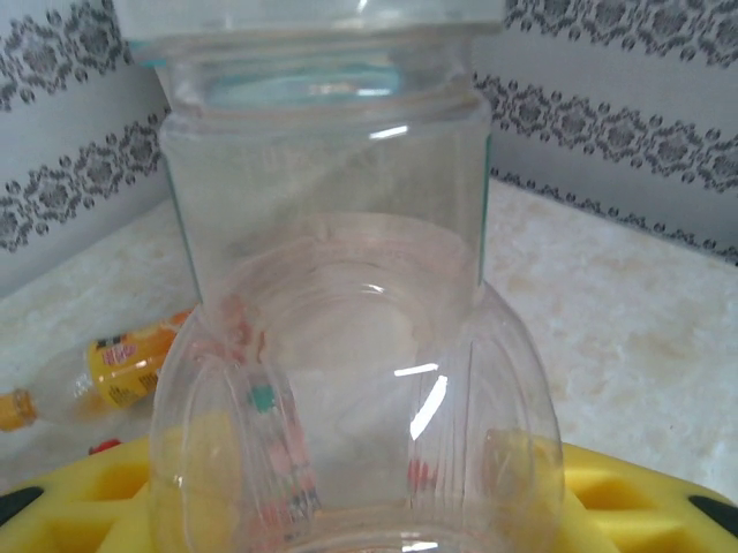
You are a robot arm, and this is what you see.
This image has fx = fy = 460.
How far does the camera sit from the surface at <733, 256>?
[A] 57 centimeters
[B] 36 centimeters
A
Say the depth of the surface at <684, 422>.
[A] 22 centimeters
[B] 13 centimeters
[C] 38 centimeters
[D] 64 centimeters
C
Can you tell how far the surface at <653, 23> is from the camera?
[A] 99 centimeters
[B] 23 centimeters
[C] 48 centimeters
C
Report the depth difference of the surface at <484, 78> with respect to the surface at <659, 88>.
[A] 12 centimeters
[B] 19 centimeters
A
Which of these is closer to the viewer: the surface at <19, 72> or the surface at <129, 182>?
[A] the surface at <129, 182>
[B] the surface at <19, 72>
B
Not the pixel distance, the real one: how far is the surface at <653, 23> from the surface at <484, 78>?
[A] 11 centimeters
[B] 20 centimeters
[C] 36 centimeters
B
